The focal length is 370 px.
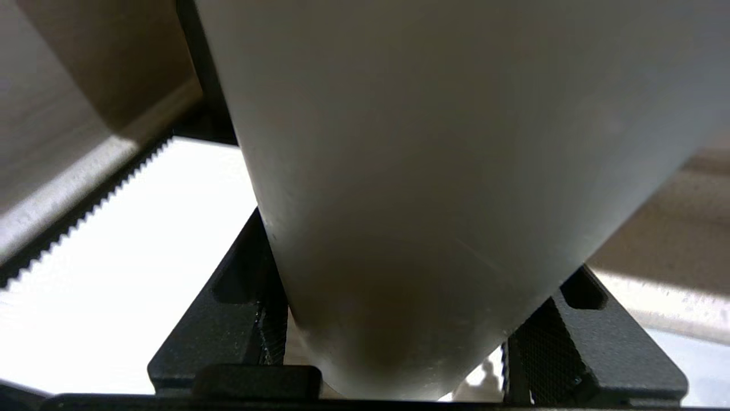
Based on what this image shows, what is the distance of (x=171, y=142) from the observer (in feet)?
0.726

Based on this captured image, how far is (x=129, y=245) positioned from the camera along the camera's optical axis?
0.534 ft

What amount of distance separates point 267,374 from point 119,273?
11.6 cm

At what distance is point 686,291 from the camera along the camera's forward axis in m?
0.248

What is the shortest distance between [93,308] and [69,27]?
179 mm

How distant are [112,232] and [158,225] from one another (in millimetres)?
20

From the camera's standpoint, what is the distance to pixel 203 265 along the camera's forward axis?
15.7cm

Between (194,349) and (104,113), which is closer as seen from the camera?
(194,349)

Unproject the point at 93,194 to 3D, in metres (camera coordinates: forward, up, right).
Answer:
(0.187, 0.009, -0.139)

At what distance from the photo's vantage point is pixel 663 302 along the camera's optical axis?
0.790ft

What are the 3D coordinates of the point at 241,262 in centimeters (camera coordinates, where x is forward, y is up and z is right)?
(9.9, -1.4, -3.3)

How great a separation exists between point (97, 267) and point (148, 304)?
0.107 feet

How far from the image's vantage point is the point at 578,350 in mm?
80

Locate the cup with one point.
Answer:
[433, 172]

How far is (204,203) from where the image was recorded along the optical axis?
18.5cm

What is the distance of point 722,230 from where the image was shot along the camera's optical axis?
0.287 meters

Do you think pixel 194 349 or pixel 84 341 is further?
pixel 84 341

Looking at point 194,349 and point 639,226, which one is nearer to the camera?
point 194,349
